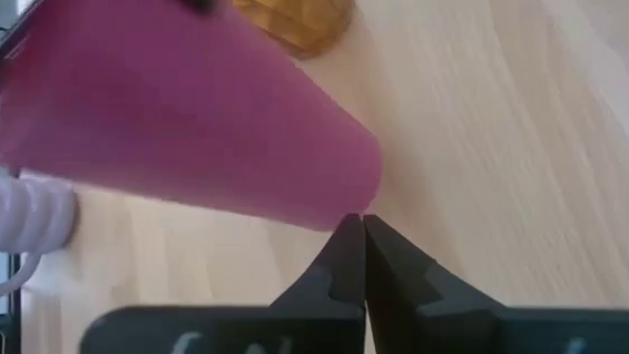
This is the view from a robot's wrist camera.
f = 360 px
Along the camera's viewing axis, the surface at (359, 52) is 0.229 m out.
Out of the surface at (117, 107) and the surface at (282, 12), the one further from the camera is the surface at (282, 12).
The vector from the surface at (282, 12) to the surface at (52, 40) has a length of 0.156 m.
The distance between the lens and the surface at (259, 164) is 0.121 m.
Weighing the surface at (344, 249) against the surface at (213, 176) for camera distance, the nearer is the surface at (344, 249).
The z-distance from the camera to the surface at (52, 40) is 0.076 m.
